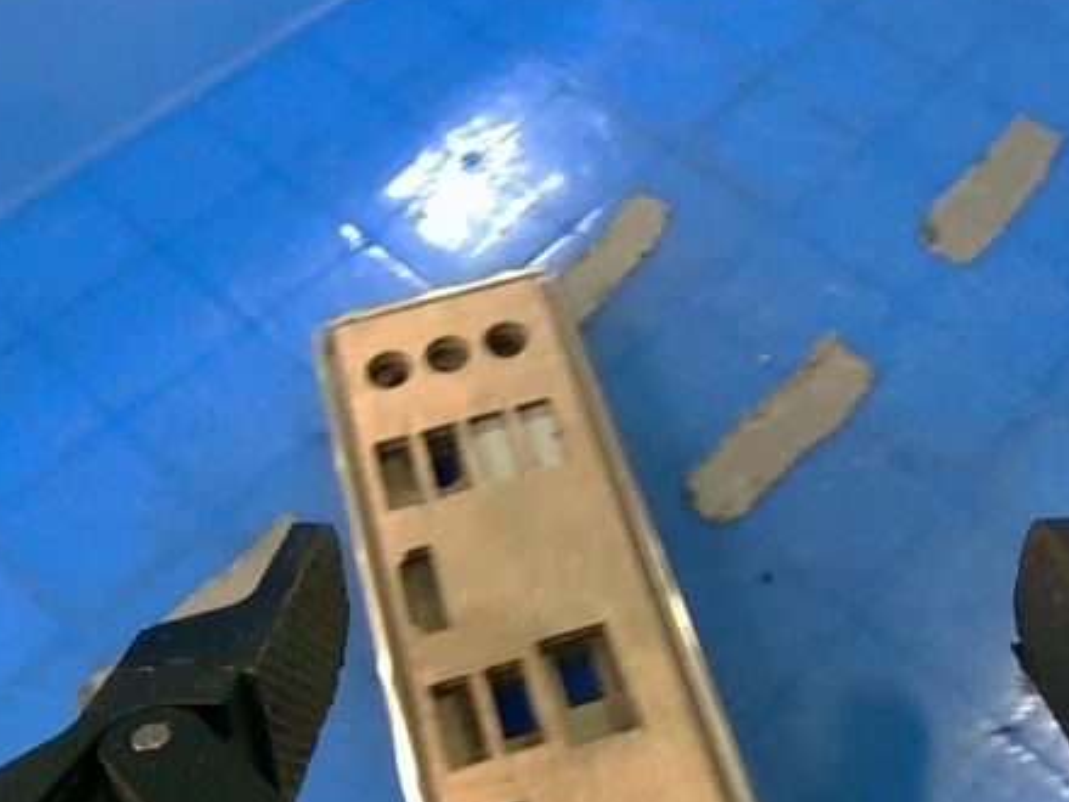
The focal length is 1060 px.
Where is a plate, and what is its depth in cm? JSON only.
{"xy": [535, 620], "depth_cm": 16.3}
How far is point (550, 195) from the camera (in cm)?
22.9
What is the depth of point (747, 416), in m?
0.201
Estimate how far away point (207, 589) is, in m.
0.185
